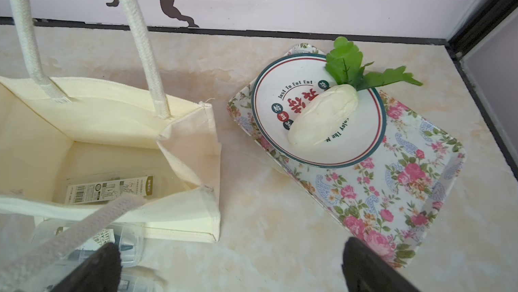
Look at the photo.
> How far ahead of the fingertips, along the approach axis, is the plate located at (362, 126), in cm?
24.5cm
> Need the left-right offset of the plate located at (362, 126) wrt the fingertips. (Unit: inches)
right by 7.7in
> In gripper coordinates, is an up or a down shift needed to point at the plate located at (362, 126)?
down
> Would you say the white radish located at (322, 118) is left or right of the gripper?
right
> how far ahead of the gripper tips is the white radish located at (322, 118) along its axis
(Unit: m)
0.218m
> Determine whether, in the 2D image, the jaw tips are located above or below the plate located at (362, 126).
below
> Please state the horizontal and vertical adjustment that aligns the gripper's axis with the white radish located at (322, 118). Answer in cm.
right by 12.1cm; down by 4.4cm
